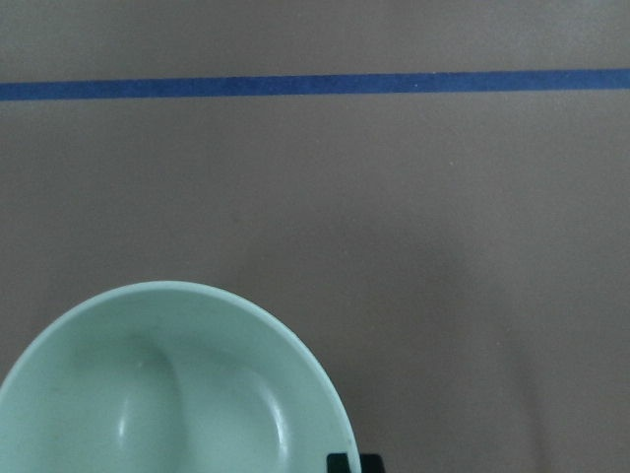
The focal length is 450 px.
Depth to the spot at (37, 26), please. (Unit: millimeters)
242 mm.
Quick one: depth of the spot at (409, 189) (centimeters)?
21.0 cm.
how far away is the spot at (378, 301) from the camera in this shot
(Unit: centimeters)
20.4 cm.
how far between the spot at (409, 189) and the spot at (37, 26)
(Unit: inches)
8.5 in.
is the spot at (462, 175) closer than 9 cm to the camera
No.
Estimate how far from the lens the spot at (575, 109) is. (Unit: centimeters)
20.6 cm.
